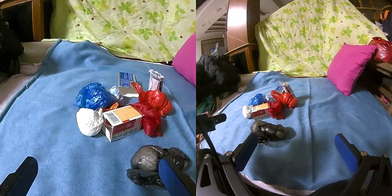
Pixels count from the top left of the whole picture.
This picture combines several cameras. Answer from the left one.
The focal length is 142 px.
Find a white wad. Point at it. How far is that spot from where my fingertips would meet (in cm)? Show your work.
Where the fingertips would meet: pixel (96, 154), depth ≈ 13.1 cm
White wad: pixel (90, 121), depth ≈ 27.2 cm
Ahead = object depth - fingertip depth = 27.2 - 13.1 = 14.1 cm
Right of the fingertips ≈ -1.4 cm
Down from the fingertips ≈ -2.7 cm
Total distance = √(ahead² + right² + down²) = √(14.1² + (-1.4)² + (-2.7)²) = 14.4 cm
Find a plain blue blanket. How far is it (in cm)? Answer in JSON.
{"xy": [74, 190], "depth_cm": 21.0}
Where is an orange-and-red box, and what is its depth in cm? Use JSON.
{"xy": [122, 121], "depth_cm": 27.1}
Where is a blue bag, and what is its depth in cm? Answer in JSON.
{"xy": [93, 96], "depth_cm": 33.9}
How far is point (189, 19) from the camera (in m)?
0.588
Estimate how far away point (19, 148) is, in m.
0.260
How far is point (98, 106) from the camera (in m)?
0.333
